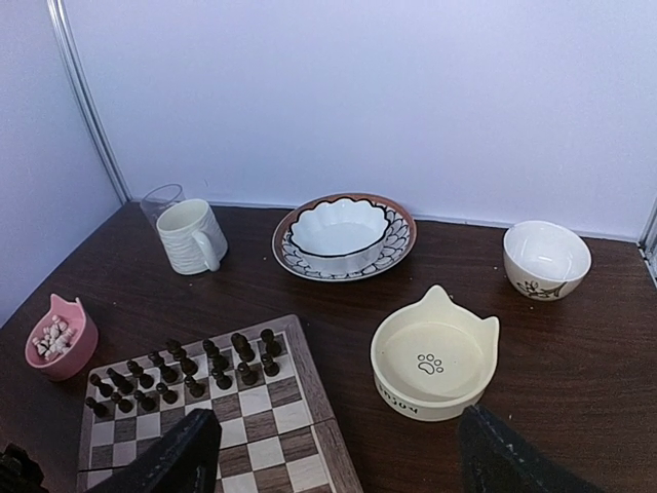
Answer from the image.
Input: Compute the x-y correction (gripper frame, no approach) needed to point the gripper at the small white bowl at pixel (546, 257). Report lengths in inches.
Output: Shift 11.2 in right and 3.7 in down.
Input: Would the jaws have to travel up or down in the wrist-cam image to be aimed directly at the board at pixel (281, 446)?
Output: Needs to go down.
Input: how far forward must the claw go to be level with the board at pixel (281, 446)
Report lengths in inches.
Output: That'd be 4.6 in.
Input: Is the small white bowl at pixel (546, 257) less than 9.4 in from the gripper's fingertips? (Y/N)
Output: N.
